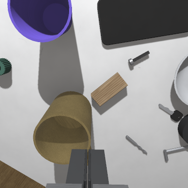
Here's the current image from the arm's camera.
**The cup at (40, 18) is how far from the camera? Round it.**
That's 27 cm.

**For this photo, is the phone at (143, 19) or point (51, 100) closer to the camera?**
The phone at (143, 19) is nearer the lens.

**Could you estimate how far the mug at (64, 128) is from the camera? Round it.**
I'd say 33 cm.

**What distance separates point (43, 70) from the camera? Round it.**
30 cm from the camera.

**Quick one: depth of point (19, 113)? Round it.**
Around 33 cm.

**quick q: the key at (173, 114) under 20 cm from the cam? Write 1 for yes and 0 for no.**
0

